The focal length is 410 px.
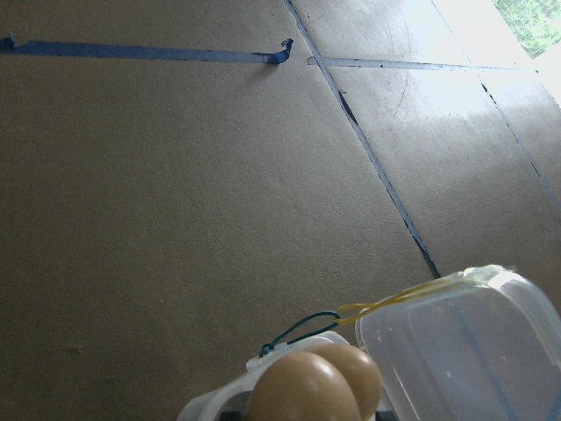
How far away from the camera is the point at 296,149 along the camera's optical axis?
0.325 m

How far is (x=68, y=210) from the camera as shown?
0.665 ft

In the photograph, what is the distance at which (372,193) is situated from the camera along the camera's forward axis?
0.360m

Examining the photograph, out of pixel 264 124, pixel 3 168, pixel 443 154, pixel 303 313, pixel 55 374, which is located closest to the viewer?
pixel 55 374

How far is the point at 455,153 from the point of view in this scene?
19.54 inches

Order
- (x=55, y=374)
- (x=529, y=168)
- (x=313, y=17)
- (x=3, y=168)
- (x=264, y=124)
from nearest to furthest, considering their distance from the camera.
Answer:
(x=55, y=374) → (x=3, y=168) → (x=264, y=124) → (x=313, y=17) → (x=529, y=168)

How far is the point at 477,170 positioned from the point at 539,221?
13.7 cm

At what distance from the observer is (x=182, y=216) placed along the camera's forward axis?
0.239 m

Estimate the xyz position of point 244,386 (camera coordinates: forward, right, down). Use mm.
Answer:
(166, -15, 71)

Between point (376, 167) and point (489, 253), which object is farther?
point (489, 253)

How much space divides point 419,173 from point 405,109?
3.54 inches

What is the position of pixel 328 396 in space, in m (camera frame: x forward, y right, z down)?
(0.135, 0.016, 0.061)

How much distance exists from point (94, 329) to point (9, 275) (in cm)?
4.3

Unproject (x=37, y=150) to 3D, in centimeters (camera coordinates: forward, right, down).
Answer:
(20.6, -12.3, -3.2)

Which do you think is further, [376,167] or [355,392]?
[376,167]

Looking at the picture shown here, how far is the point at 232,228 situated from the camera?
0.840 feet

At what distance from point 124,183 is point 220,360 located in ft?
0.358

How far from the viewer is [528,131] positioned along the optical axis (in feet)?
2.344

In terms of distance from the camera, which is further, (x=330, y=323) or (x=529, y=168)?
(x=529, y=168)

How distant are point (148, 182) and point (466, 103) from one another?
51.9 cm

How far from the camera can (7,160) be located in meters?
0.196

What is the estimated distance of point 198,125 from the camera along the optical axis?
0.276 metres

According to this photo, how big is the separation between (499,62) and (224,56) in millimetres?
686
